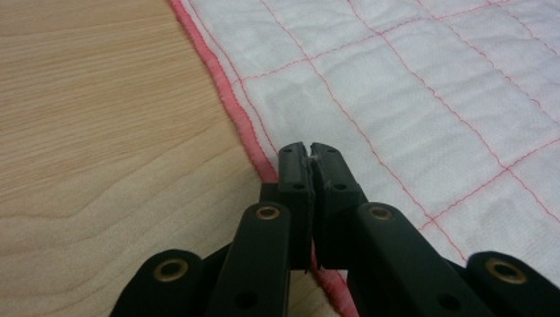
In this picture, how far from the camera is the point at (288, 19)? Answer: ~163 mm
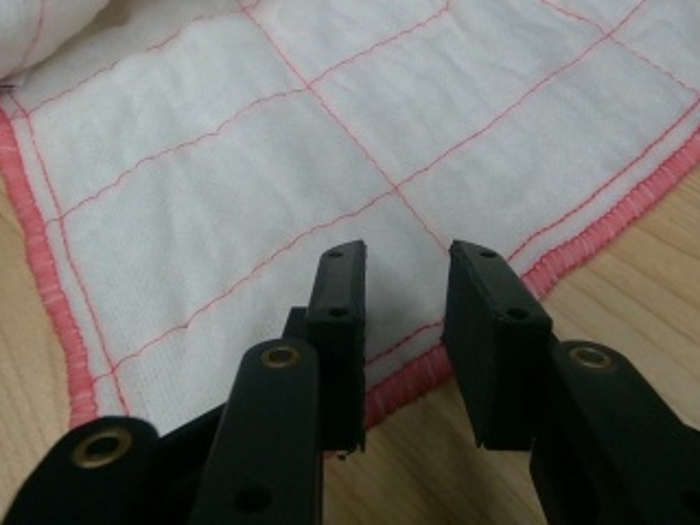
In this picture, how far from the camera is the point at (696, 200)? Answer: ~125 mm
